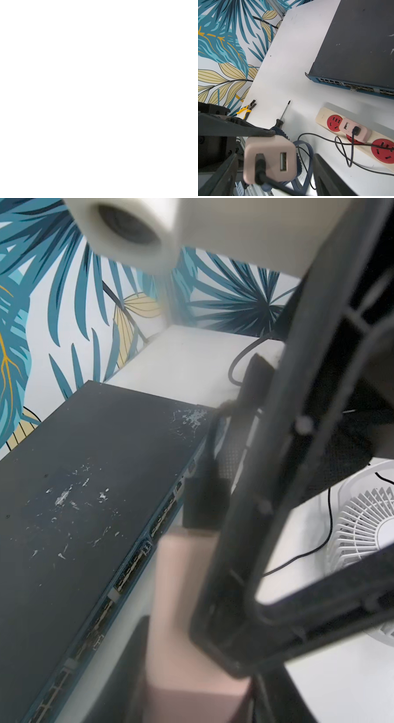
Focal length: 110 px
[request] What's farther from the viewpoint: the pink plugged-in adapter at <364, 134> or the counter at <289, 67>?
[reply] That would be the counter.
[request] What's farther from the viewpoint: the spot at pixel <272, 148> or the dark network switch at <374, 42>?
[reply] That would be the dark network switch at <374, 42>.
[request] What's farther from the viewpoint: the power strip at <385, 155> or the spot at pixel <348, 10>?
[reply] That would be the spot at pixel <348, 10>.
[request] What's farther from the viewpoint: the spot at pixel <232, 14> or the spot at pixel <371, 32>?
[reply] That would be the spot at pixel <232, 14>.
[request] What's farther from the viewpoint: the spot at pixel <230, 95> or the spot at pixel <230, 23>?
[reply] That would be the spot at pixel <230, 95>.
[request] Next, the distance between the power strip at <385, 155> and the pink plugged-in adapter at <364, 134>. [centimeters]
[reply] approx 5.7 cm
